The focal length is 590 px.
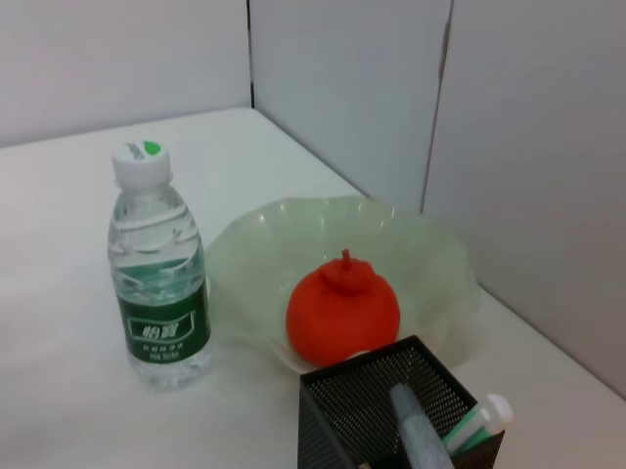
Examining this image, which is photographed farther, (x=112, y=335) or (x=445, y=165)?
(x=445, y=165)

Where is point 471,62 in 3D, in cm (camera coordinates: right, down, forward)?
(12.1, -13.9, 47.6)

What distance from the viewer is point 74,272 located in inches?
21.22

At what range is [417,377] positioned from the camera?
1.080 feet

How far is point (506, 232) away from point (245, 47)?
0.502 metres

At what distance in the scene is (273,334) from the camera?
1.522ft

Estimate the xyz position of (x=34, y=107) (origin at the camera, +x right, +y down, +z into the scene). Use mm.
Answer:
(-356, -160, 747)

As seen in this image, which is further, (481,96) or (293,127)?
(293,127)

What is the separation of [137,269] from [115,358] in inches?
4.64

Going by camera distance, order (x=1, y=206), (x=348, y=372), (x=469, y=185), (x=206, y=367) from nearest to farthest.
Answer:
(x=348, y=372), (x=206, y=367), (x=469, y=185), (x=1, y=206)

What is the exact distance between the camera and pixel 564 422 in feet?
1.367

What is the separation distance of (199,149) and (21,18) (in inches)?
9.69

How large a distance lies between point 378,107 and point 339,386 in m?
0.365

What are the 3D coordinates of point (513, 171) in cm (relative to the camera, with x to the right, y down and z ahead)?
(15.2, -5.1, 46.8)

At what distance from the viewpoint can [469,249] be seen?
1.773 feet

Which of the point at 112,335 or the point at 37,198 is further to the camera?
the point at 37,198

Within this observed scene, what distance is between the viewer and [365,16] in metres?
0.583

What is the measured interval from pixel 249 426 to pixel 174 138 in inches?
18.82

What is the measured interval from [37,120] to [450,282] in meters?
0.572

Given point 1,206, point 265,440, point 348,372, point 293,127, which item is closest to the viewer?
point 348,372

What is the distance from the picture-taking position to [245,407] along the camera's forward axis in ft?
1.367

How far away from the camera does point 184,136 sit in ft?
2.580

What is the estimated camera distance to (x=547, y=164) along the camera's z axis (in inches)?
17.21
